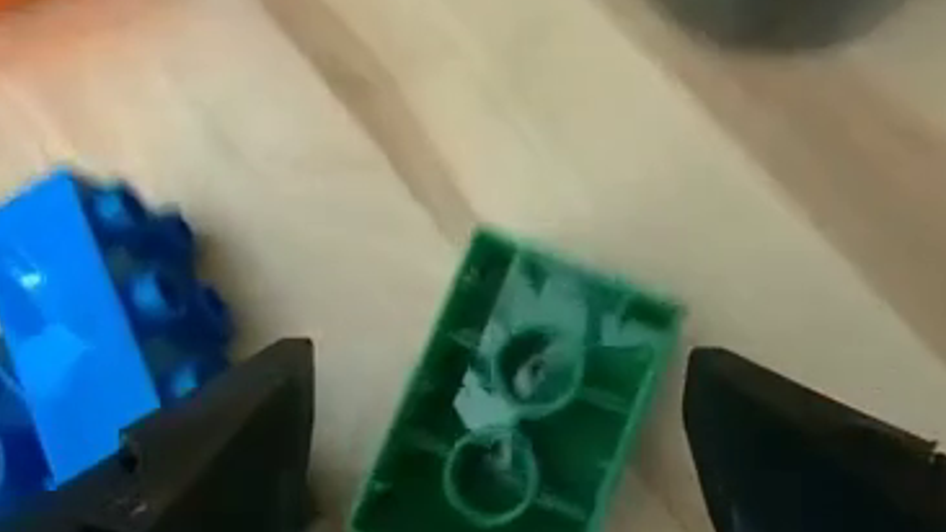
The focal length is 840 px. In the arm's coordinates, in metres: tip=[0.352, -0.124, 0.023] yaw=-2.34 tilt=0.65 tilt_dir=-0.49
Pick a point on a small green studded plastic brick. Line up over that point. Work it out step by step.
Small green studded plastic brick: at (541, 365)
Going straight down, the gripper lands at: (524, 395)
Error right in the image: about 0.002 m
Error up in the image: about 0.005 m
Image right, in the arm's axes = (cos(yaw), sin(yaw)) = (cos(-2.34), sin(-2.34)) = (-0.696, -0.718)
Image up, in the arm's axes = (-sin(yaw), cos(yaw)) = (0.718, -0.696)
Move = error right * image right + error up * image up = 0.002 * (-0.696, -0.718) + 0.005 * (0.718, -0.696) = (0.002, -0.005) m
New position = tip + move = (0.352, -0.124) + (0.002, -0.005) = (0.354, -0.129) m
Length of the move = sqrt(0.002^2 + (-0.005)^2) = 0.005 m
Lined up before moving (within 0.02 m)? 0.005 < 0.02, so yes
